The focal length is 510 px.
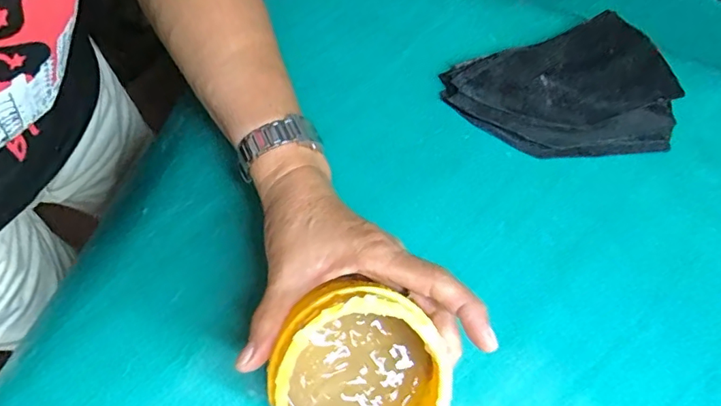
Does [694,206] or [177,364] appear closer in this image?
[177,364]

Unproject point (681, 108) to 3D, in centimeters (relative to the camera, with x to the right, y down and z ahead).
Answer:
(26.6, -7.8, 43.5)

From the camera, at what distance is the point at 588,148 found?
16.63 inches

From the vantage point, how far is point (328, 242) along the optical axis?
0.297 meters

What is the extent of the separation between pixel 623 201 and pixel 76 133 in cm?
51.4

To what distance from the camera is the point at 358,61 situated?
0.496 m

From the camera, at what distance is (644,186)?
41.6cm

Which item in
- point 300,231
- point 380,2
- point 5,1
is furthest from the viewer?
point 380,2

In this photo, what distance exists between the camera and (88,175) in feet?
1.931

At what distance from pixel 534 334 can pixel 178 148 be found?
319 millimetres

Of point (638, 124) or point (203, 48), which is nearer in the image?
point (203, 48)

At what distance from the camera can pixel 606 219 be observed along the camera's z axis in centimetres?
40.8

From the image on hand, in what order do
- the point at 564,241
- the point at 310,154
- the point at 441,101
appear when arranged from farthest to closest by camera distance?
the point at 441,101 > the point at 564,241 > the point at 310,154

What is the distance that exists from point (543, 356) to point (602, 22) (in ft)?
1.047

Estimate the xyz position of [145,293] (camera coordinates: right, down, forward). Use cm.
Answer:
(-15.8, 6.6, 37.0)

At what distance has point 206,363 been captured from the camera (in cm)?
35.0

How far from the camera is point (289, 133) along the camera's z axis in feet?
1.096

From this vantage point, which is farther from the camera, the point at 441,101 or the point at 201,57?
the point at 441,101

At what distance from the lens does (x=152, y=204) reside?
402 millimetres

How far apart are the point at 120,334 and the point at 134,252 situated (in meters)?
0.064

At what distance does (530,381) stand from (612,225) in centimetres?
14.0

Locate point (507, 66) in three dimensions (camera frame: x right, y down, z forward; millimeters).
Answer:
(129, -120, 459)

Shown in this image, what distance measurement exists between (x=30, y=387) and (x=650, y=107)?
1.688 feet
